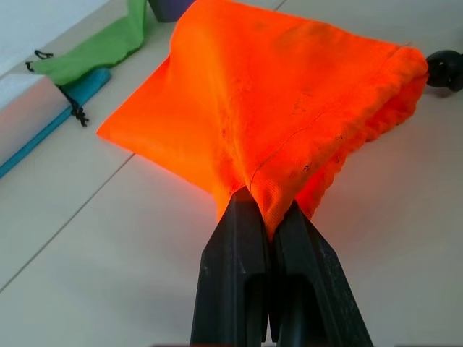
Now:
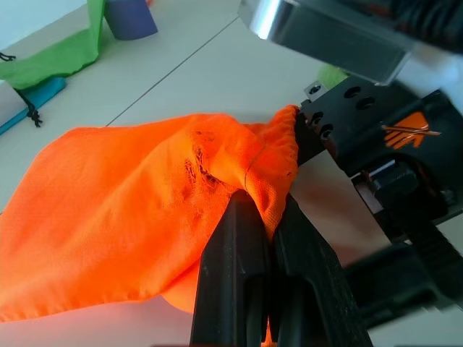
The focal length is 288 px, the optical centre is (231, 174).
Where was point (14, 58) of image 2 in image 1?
[51, 55]
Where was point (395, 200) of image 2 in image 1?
out of view
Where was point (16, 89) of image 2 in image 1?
[57, 85]
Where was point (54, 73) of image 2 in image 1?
[97, 64]
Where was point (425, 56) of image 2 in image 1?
out of view
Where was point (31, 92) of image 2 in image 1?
[73, 88]
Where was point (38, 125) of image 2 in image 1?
[84, 124]
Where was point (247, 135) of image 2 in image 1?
moved
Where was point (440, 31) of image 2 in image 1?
moved
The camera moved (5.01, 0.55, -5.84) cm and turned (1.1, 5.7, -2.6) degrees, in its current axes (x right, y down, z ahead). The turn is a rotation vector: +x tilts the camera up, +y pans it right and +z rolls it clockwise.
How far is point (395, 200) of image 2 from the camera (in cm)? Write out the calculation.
Match in image 1: out of view, so can't triangulate
Depth ≈ 8.9 cm
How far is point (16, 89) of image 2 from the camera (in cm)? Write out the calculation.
Match in image 1: (57, 85)
Lens distortion: small
Corrected for the turn = (57, 85) rotated by (-1.1, -5.7, 2.6) degrees = (21, 76)
Disparity in y = 76 - 89 = -13 px
Pixels from centre = 76 - 174 = -98 px
Depth = (focal length · move down - pixels from centre · move ahead) / disparity = (288 · 0.55 - (-98) · (-5.84)) / (-13) = (158.4 - 572.32) / (-13) = -413.92 / (-13) = 31.8 cm
